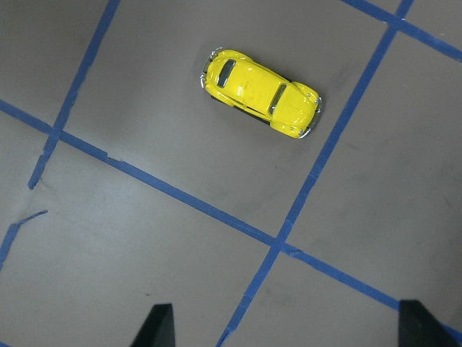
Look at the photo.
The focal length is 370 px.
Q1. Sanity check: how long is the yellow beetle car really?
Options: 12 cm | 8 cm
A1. 12 cm

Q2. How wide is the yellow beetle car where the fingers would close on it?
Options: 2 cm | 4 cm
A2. 4 cm

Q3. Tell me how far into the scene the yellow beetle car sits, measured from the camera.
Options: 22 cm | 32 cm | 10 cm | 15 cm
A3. 32 cm

